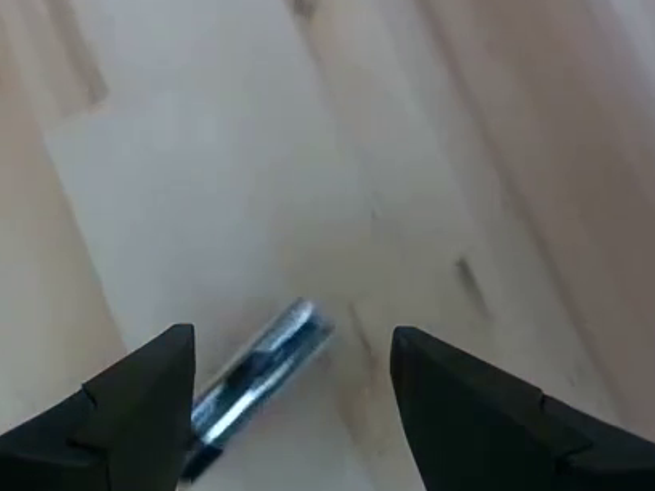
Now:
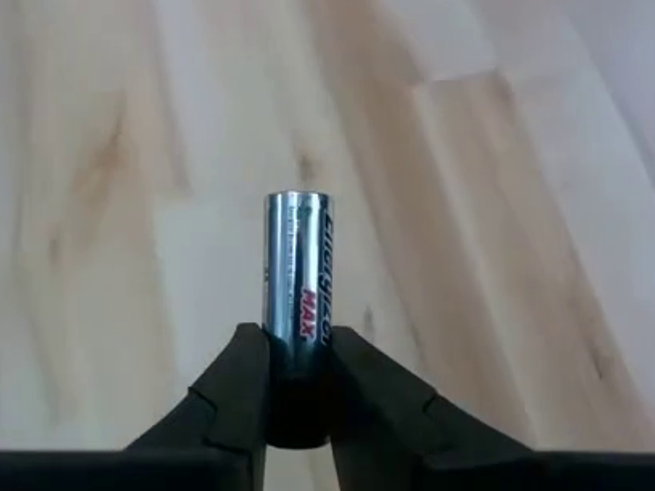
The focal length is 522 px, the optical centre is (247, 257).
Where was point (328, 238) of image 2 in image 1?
moved
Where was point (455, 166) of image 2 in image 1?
out of view
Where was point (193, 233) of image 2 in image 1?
[119, 165]
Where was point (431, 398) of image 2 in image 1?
on the gripper
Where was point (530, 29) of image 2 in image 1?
out of view
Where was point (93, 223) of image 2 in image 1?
out of view
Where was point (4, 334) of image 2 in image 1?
out of view
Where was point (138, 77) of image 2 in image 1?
out of view
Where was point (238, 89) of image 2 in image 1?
out of view
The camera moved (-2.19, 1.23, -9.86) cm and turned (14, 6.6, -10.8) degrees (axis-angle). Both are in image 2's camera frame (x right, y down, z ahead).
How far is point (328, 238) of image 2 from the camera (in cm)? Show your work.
Match in image 1: it moved, so can't triangulate
Depth ~ 9.7 cm
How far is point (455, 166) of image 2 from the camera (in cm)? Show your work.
Match in image 1: out of view, so can't triangulate
Depth ~ 23.2 cm
